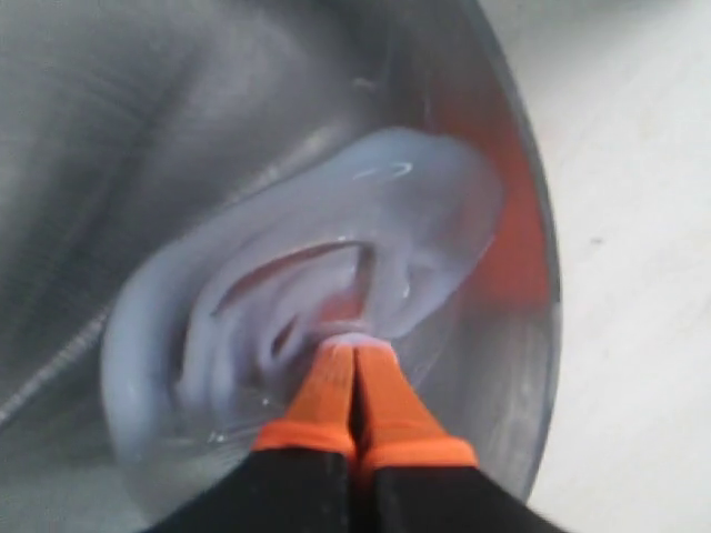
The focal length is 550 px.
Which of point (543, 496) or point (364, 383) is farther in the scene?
point (543, 496)

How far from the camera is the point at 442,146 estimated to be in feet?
0.364

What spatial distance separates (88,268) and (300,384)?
48 millimetres

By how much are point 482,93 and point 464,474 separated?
7.3cm

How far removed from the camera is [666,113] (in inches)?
5.10

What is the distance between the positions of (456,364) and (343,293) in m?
0.035

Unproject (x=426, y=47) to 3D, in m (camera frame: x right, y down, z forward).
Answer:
(0.014, -0.037, 0.104)

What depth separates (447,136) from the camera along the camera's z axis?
111mm

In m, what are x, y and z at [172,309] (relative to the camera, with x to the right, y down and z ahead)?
(-0.034, 0.013, 0.105)

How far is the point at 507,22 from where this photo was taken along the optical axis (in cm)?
10.9

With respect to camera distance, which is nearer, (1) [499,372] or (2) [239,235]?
(2) [239,235]

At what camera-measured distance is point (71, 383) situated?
10.3 cm

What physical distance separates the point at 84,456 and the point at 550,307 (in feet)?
0.349

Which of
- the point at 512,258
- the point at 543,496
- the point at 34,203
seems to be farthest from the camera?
the point at 543,496

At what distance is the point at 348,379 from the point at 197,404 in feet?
0.111

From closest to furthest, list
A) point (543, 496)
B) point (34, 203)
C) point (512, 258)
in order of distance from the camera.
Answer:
1. point (34, 203)
2. point (512, 258)
3. point (543, 496)

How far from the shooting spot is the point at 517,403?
138 mm

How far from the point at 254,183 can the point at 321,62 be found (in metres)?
0.025

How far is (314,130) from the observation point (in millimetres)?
103

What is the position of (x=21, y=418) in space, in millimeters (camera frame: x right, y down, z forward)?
(-62, 33, 103)

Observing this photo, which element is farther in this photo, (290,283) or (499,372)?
(499,372)

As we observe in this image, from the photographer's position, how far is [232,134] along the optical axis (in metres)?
0.098

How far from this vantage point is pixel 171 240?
101 millimetres
